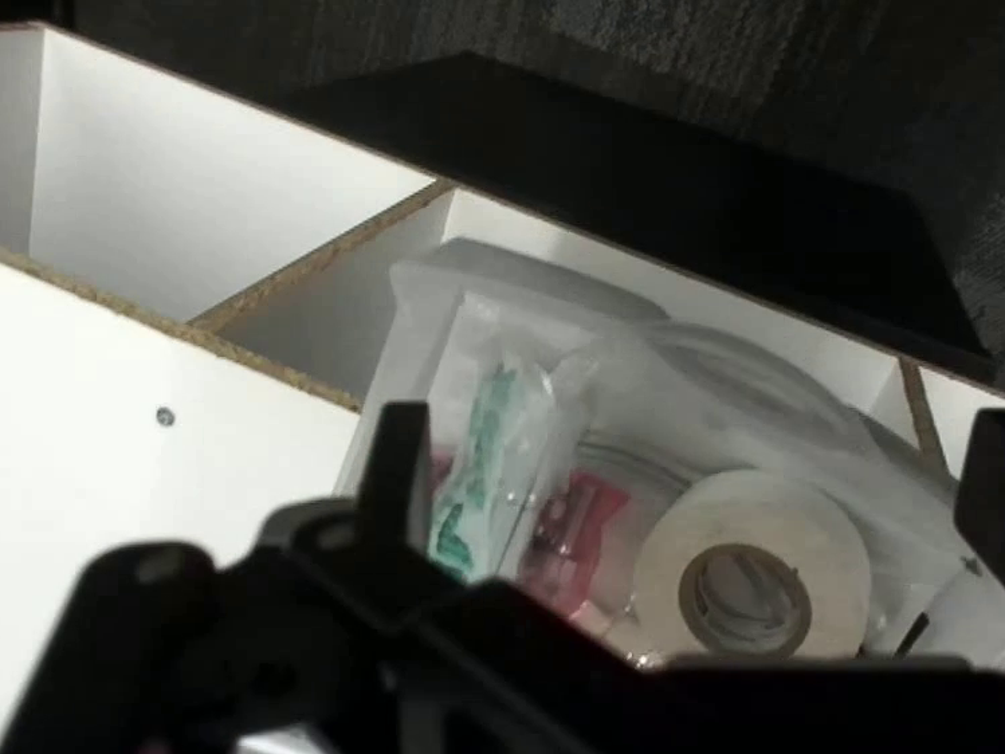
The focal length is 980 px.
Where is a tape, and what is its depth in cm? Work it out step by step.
Pixel: (785, 538)
Edge pixels: (634, 566), (870, 562)
Span in pixels = √((870 − 634)² + (566 − 562)²) = 236 px
Real span ≈ 4.9 cm
Distance = focal length × real span ÷ span in pixels = 980 × 4.9 ÷ 236 = 20.3 cm
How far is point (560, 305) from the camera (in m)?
0.22
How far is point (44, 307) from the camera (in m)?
0.36
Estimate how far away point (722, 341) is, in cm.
21.6
